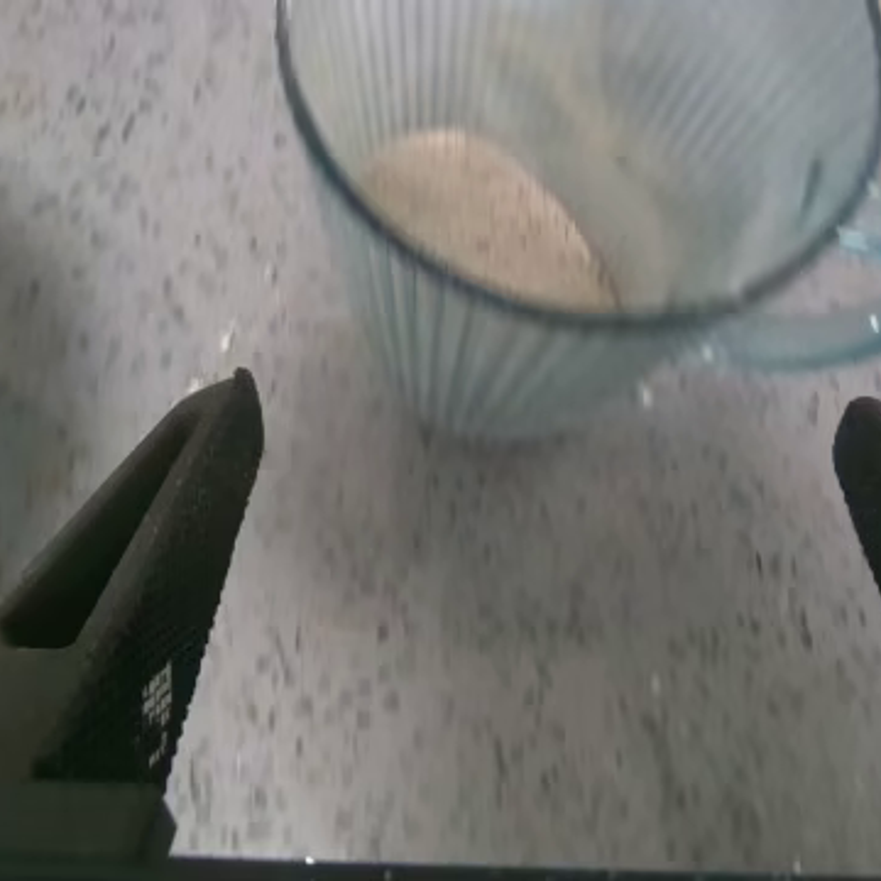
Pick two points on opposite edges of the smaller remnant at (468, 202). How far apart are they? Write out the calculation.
True size ≈ 7.2 cm
Opposite edges: (388, 149), (614, 300)
Size in pixels = √((614 − 388)² + (300 − 149)²) = 272 px
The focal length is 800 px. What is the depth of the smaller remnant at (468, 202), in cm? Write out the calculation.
Depth = focal length × true size / size in pixels = 800 × 7.2 / 272 = 21.2 cm
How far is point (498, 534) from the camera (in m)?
0.20
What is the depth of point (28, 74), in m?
0.21
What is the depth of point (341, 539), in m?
0.19
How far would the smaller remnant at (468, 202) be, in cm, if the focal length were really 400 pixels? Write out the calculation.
Depth = focal length × true size / size in pixels = 400 × 7.2 / 272 = 10.6 cm
